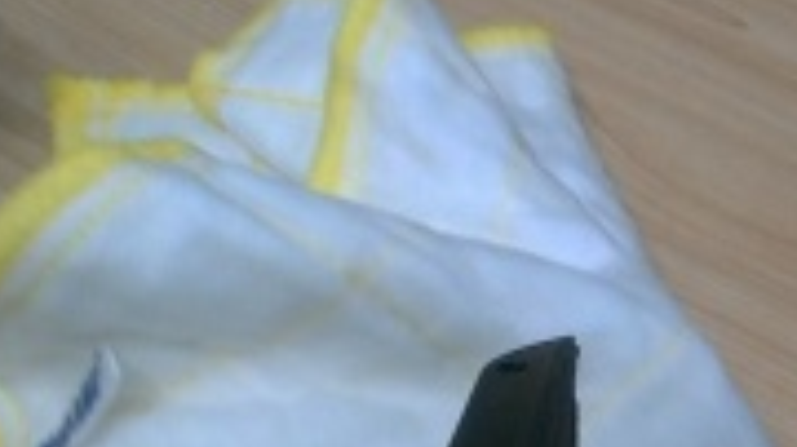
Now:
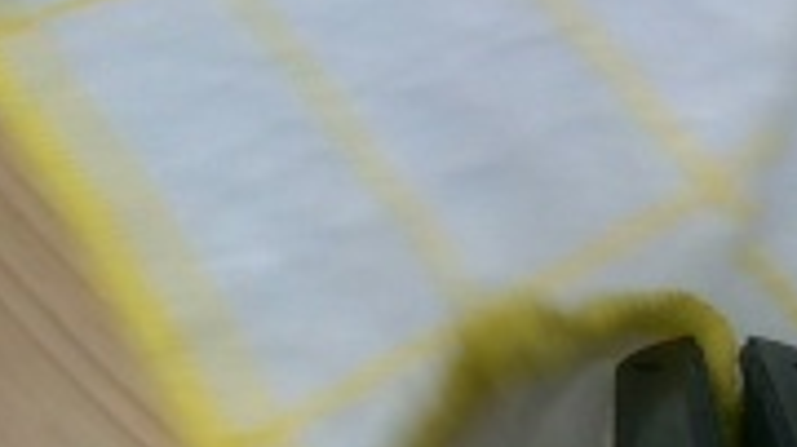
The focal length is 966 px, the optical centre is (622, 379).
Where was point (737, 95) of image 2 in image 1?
hidden
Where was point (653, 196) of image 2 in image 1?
out of view
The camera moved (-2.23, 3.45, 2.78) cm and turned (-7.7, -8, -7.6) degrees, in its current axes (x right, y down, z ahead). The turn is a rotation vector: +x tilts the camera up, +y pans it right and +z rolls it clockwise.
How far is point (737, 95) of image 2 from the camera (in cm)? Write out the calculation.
Match in image 1: hidden, so can't triangulate
Estimated depth ≈ 16.8 cm
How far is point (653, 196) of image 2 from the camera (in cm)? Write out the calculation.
Match in image 1: out of view, so can't triangulate
Estimated depth ≈ 15.8 cm
